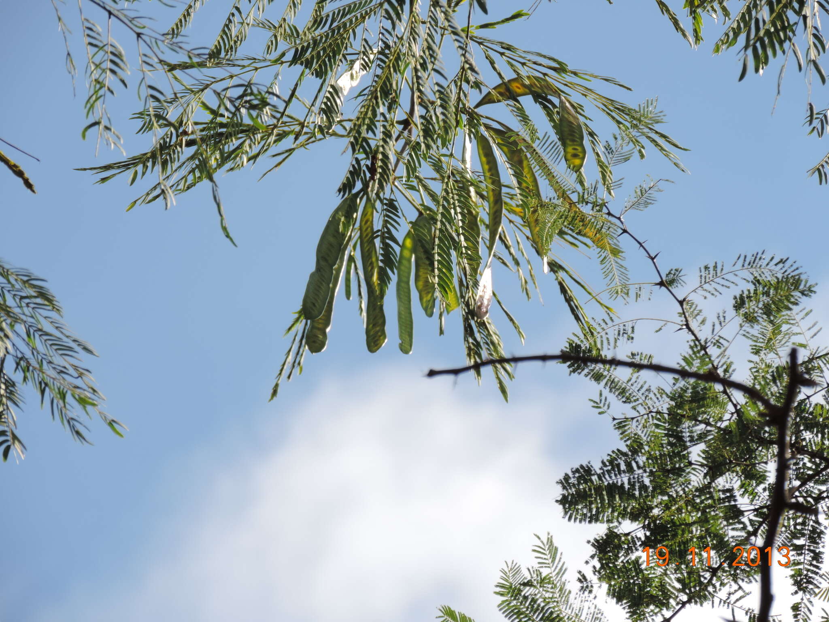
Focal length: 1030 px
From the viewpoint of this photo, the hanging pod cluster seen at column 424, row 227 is 100 centimetres away.
